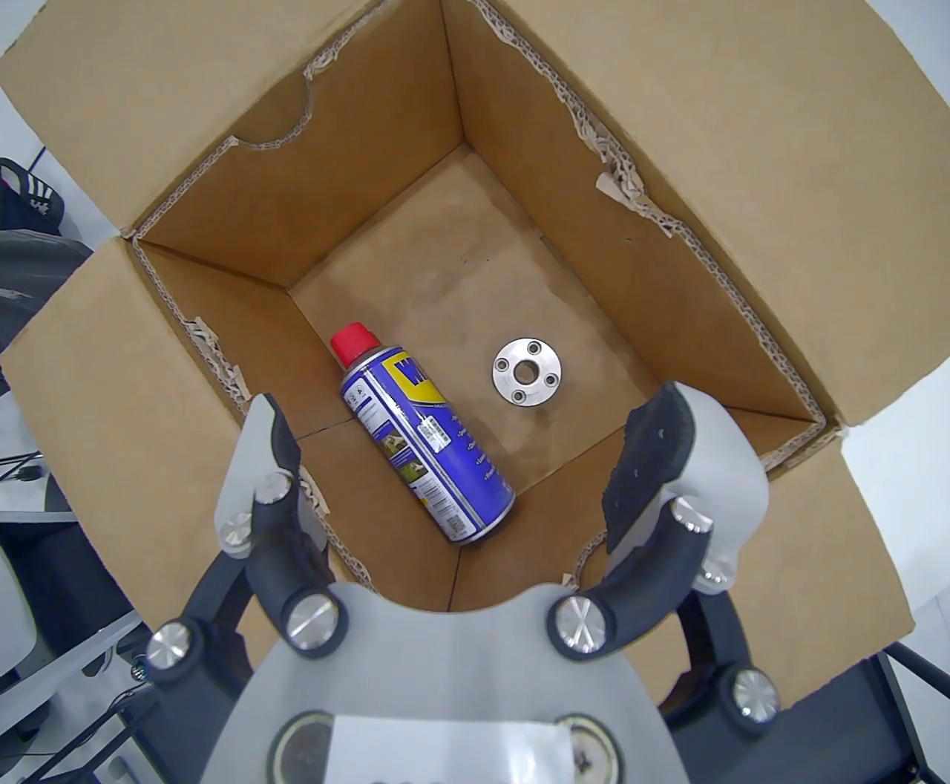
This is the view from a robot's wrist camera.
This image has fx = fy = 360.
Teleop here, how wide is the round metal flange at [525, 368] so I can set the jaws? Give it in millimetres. 56
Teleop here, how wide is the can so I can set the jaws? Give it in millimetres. 62
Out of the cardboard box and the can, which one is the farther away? can
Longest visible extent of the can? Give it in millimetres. 195
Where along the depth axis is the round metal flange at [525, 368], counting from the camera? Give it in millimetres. 304
